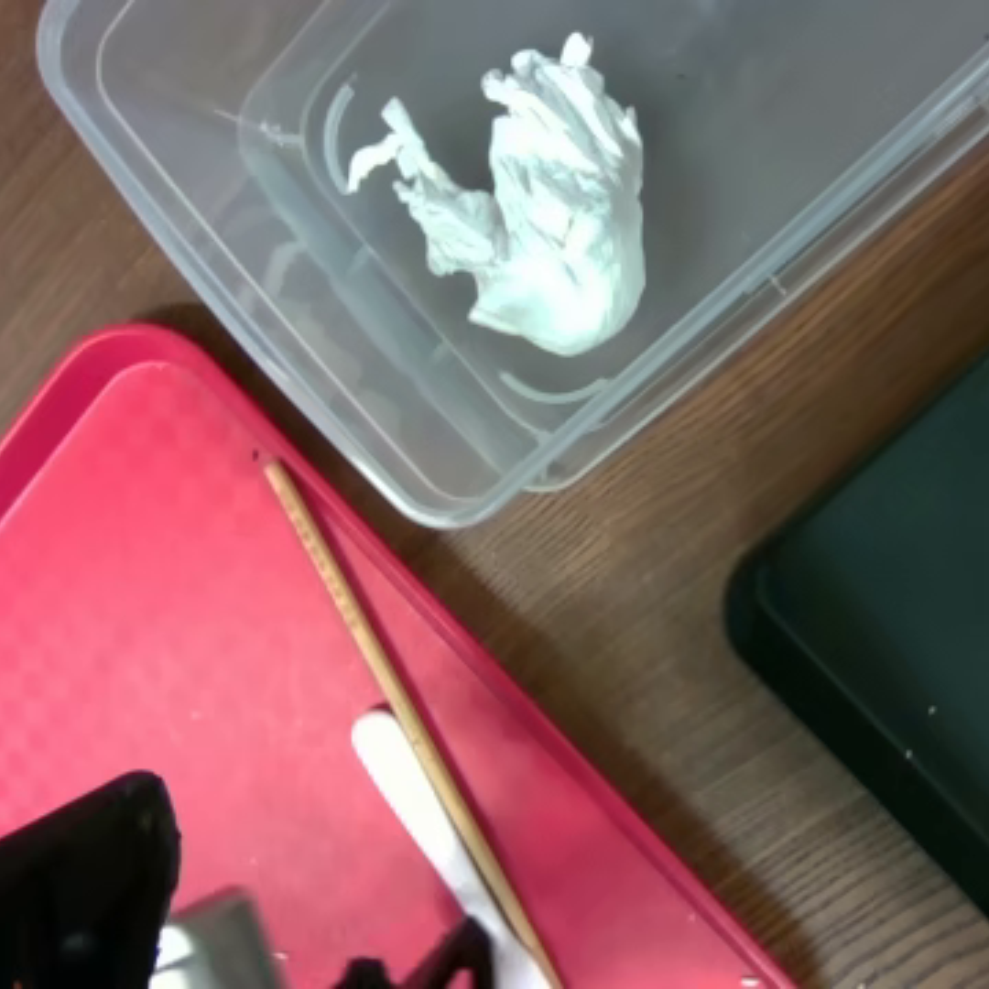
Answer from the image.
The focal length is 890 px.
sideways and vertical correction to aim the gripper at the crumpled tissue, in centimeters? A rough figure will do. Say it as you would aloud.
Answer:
left by two centimetres; up by four centimetres
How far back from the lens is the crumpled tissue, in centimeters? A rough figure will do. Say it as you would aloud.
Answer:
twenty-eight centimetres
